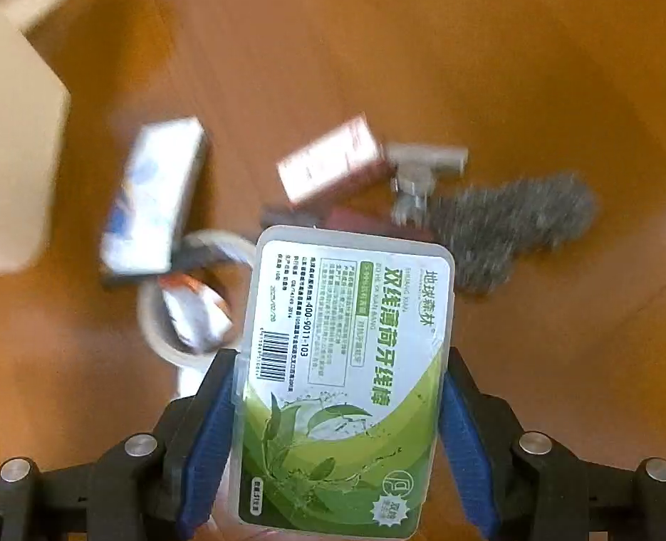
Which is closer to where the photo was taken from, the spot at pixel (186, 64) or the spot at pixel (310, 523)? The spot at pixel (310, 523)
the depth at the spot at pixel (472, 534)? 24 centimetres
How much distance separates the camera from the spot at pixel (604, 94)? 31 centimetres
